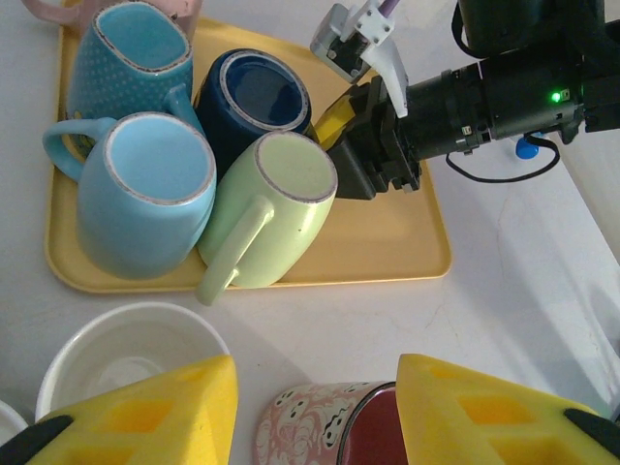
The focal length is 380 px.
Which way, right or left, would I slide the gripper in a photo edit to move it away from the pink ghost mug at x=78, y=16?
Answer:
right
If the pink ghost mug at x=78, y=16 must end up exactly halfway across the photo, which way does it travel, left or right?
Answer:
right
